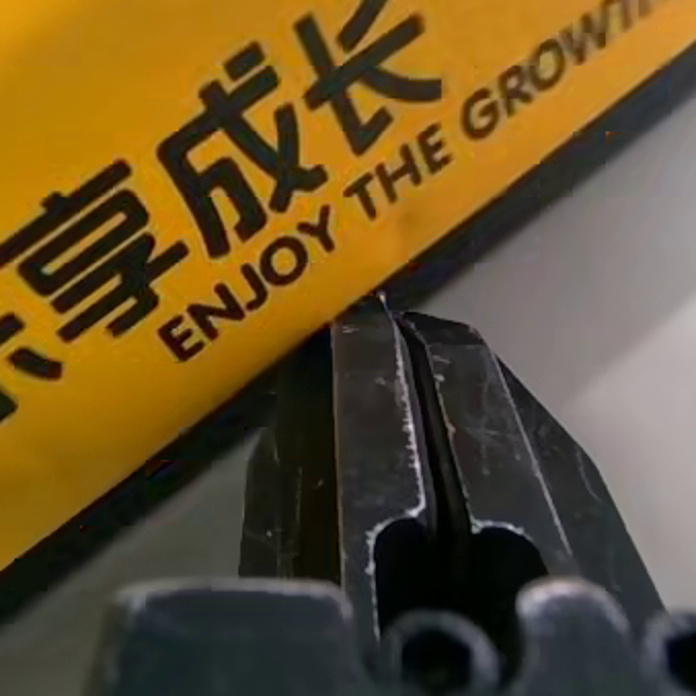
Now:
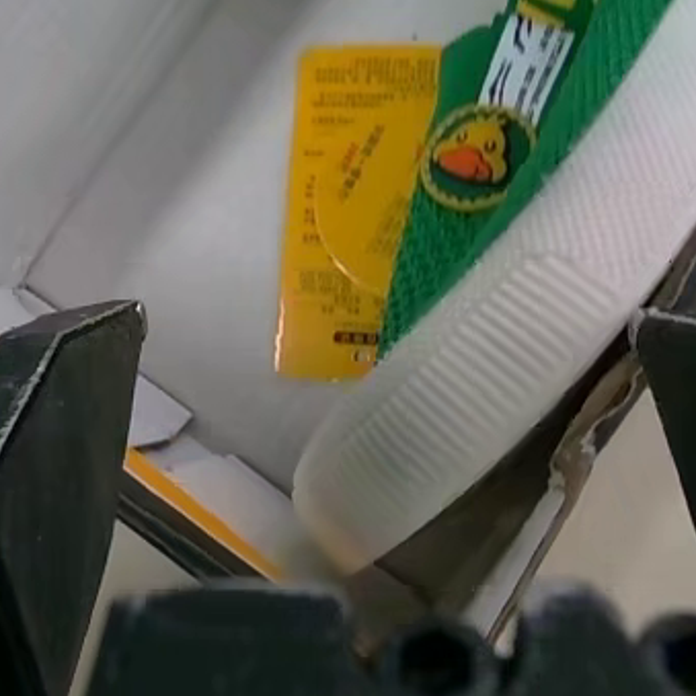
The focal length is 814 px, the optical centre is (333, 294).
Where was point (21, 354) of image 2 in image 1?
on the gripper
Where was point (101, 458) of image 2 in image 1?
on the gripper
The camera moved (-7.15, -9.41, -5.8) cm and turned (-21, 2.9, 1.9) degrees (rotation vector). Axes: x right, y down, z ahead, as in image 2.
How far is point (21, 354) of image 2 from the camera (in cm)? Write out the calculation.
Same point in image 1: it moves with the camera, so can't triangulate
Depth by eye ≈ 7.4 cm
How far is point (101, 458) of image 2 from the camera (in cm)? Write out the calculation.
Same point in image 1: it moves with the camera, so can't triangulate
Depth by eye ≈ 8.4 cm
